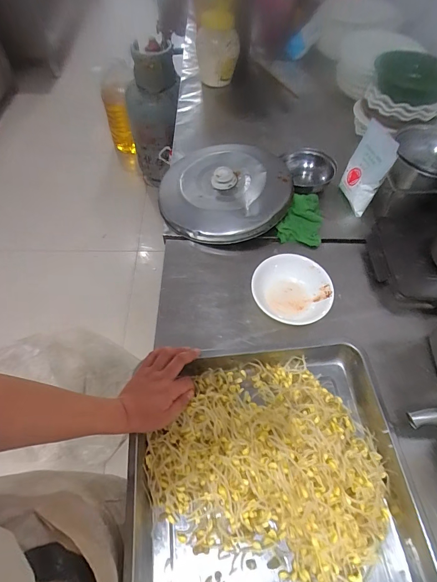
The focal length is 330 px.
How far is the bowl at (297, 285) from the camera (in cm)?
65.1
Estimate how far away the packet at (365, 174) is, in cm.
79.2
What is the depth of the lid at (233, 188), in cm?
78.6
